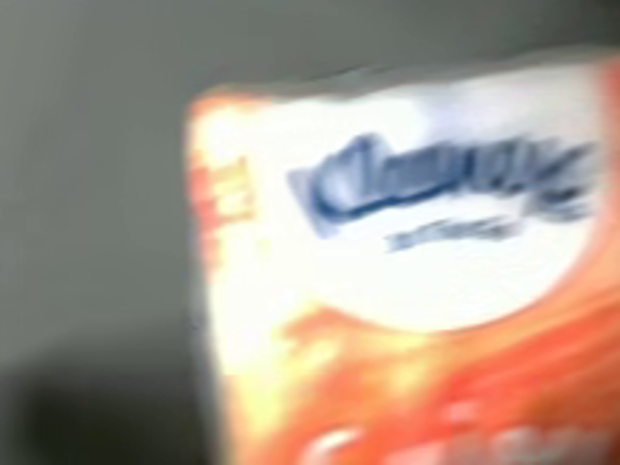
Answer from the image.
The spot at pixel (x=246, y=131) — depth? 0.091m.
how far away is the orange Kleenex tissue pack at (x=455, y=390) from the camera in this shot 0.094m.
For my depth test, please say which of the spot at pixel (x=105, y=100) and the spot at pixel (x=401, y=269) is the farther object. The spot at pixel (x=105, y=100).
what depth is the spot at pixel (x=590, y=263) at 0.095m.
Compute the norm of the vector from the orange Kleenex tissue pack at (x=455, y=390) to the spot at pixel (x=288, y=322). 0.018m.
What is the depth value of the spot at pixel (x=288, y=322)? 0.093m.
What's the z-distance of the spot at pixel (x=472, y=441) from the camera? 0.095m.
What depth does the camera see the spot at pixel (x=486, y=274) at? 0.094m.
